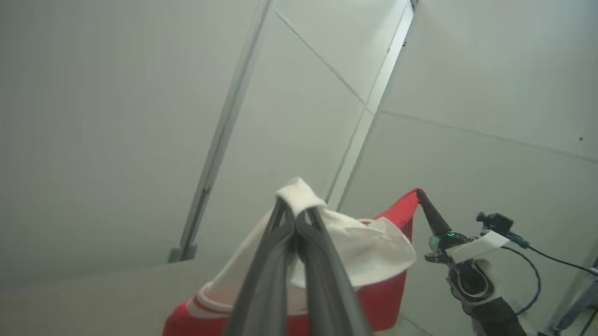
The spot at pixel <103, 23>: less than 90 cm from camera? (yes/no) Yes
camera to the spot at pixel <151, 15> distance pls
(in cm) 59 cm
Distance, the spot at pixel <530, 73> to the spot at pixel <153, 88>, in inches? 65 in
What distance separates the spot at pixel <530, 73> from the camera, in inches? 43 in
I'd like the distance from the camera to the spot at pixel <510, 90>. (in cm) 112 cm
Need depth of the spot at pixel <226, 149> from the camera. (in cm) 91 cm
